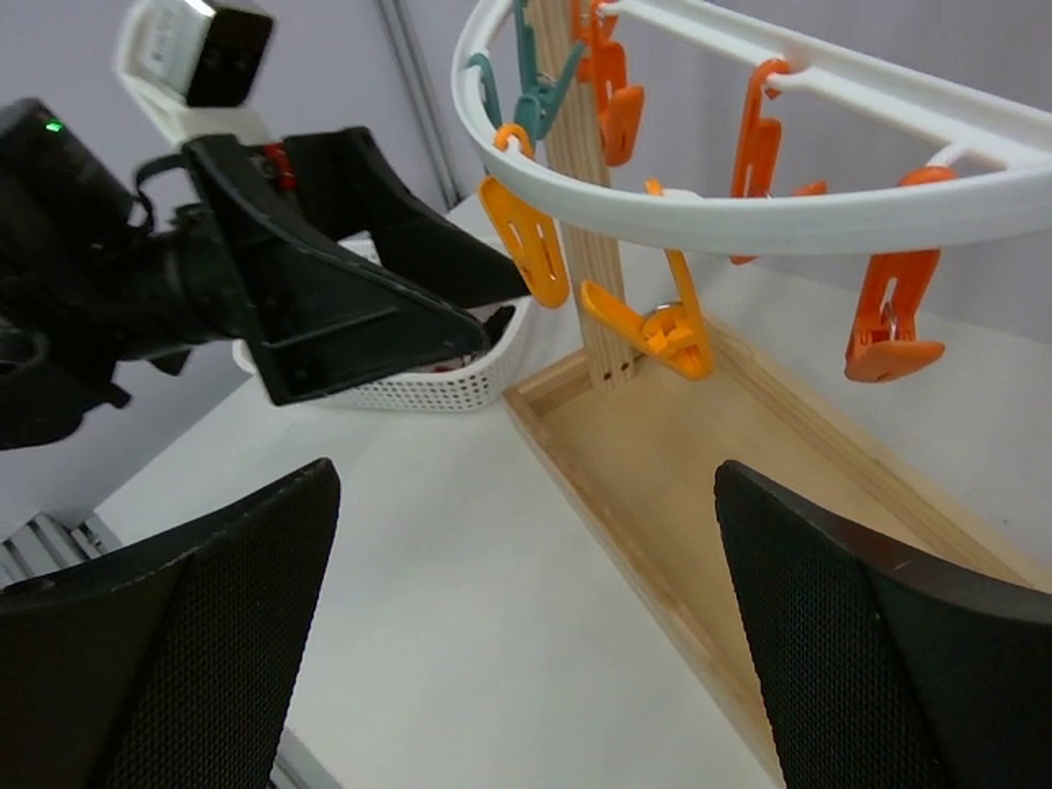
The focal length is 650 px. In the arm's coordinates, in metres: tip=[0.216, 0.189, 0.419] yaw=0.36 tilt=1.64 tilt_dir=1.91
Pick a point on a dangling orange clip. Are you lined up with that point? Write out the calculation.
Dangling orange clip: pixel (674, 336)
Where the gripper would land if lowered vertically: below the image
Error right in the image ≈ 0.042 m
Error up in the image ≈ 0.068 m
Image right, in the arm's axes = (cos(yaw), sin(yaw)) = (cos(0.36), sin(0.36)) = (0.936, 0.352)
Image up, in the arm's axes = (-sin(yaw), cos(yaw)) = (-0.352, 0.936)
Move = error right × image right + error up × image up = 0.042 × (0.936, 0.352) + 0.068 × (-0.352, 0.936) = (0.015, 0.078) m
Target = tip + move = (0.216, 0.189) + (0.015, 0.078) = (0.231, 0.267) m
Length of the move = √(0.015² + 0.078²) = 0.079 m
Lined up (within 0.02 m)? 0.079 ≥ 0.02, so no
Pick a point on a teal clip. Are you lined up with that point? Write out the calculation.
Teal clip: pixel (543, 97)
Where the gripper would land if lowered vertically: below the image
Error right in the image ≈ 0.007 m
Error up in the image ≈ 0.203 m
Image right, in the arm's axes = (cos(yaw), sin(yaw)) = (cos(0.36), sin(0.36)) = (0.936, 0.352)
Image up, in the arm's axes = (-sin(yaw), cos(yaw)) = (-0.352, 0.936)
Move = error right × image right + error up × image up = 0.007 × (0.936, 0.352) + 0.203 × (-0.352, 0.936) = (-0.065, 0.192) m
Target = tip + move = (0.216, 0.189) + (-0.065, 0.192) = (0.151, 0.381) m
Length of the move = √((-0.065)² + 0.192²) = 0.203 m
Lined up (within 0.02 m)? 0.203 ≥ 0.02, so no
